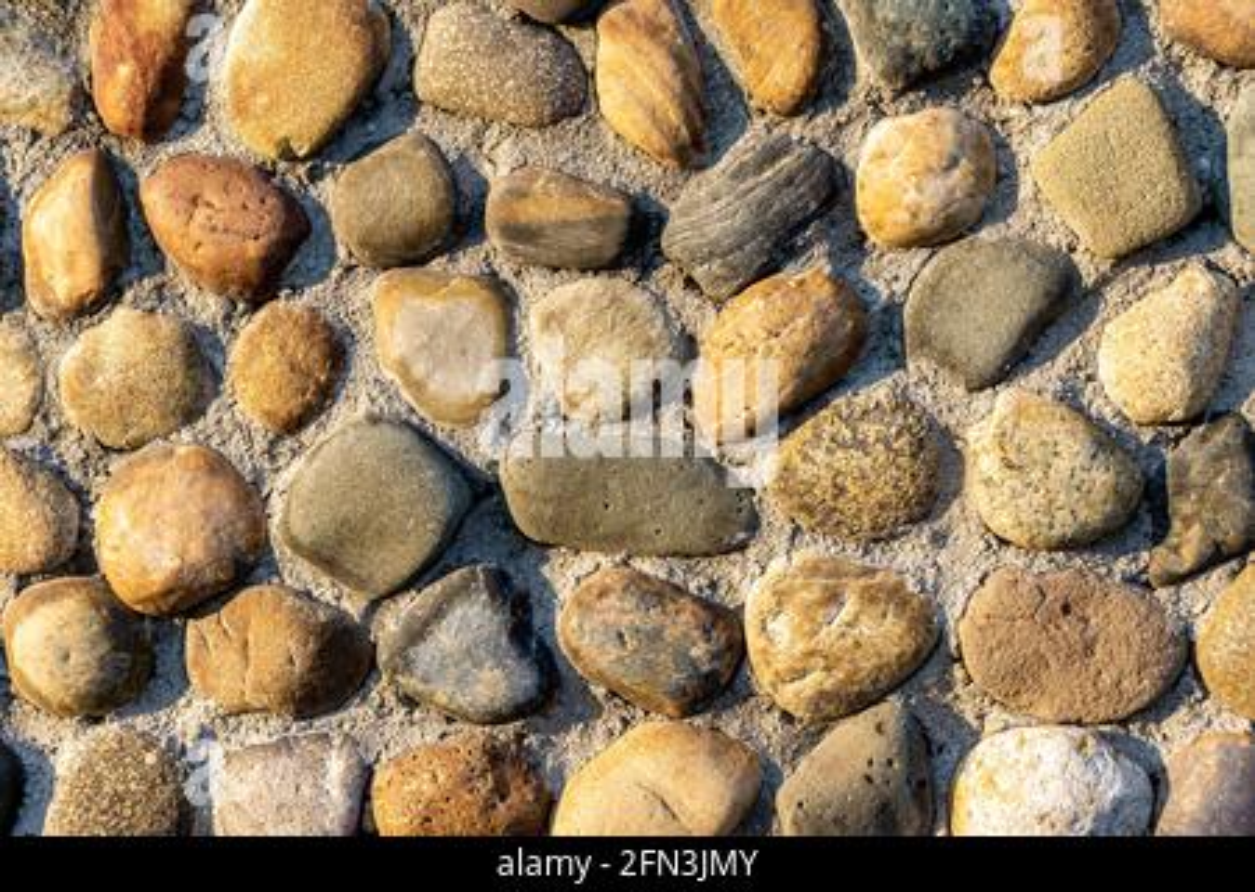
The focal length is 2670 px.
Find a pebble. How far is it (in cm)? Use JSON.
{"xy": [626, 500], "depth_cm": 120.0}
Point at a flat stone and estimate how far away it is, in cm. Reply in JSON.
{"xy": [1069, 645], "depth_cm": 118.0}
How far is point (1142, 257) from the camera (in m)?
1.182
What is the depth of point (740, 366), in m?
1.189
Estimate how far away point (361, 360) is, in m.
1.220
